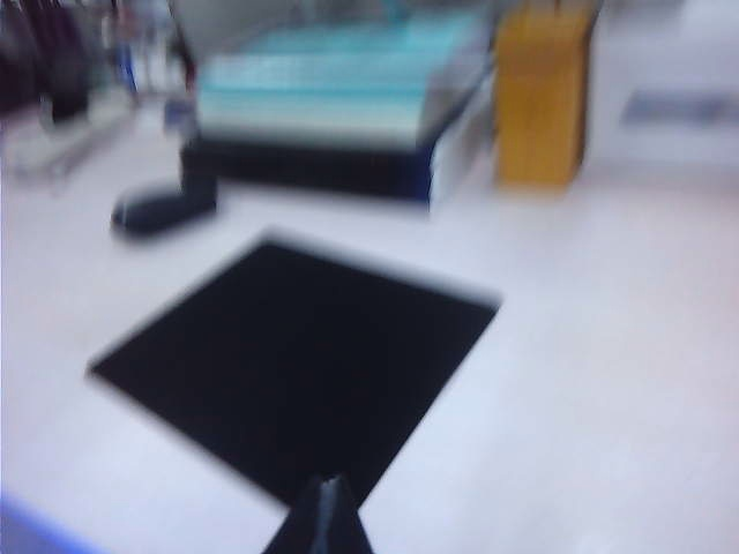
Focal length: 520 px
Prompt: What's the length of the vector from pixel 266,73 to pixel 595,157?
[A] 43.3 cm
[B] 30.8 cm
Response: B

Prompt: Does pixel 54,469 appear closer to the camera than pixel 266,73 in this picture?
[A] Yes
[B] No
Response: A

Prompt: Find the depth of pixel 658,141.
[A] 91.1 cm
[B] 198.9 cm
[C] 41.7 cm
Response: C

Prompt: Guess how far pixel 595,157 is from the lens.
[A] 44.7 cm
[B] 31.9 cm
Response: A

